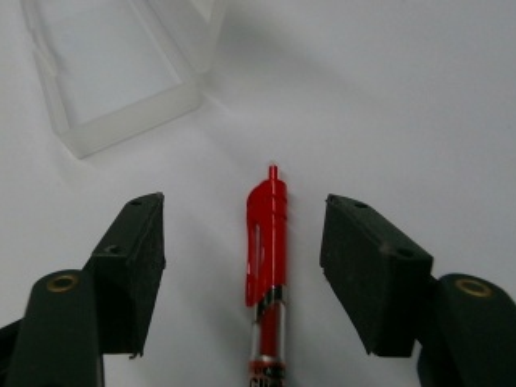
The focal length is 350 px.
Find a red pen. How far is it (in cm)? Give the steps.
Position in the image: (268, 200)
Edge pixels: (247, 275), (286, 276)
Size in the image = √((286 − 247)² + (276 − 275)²) = 39 px
Physical size ≈ 1.4 cm
Depth = focal length × physical size / size in the image = 350 × 1.4 / 39 = 12.6 cm
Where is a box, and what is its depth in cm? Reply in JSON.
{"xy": [124, 50], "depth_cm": 21.6}
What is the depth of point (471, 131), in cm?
15.3
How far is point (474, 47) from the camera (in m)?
0.18
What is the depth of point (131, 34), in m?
0.22
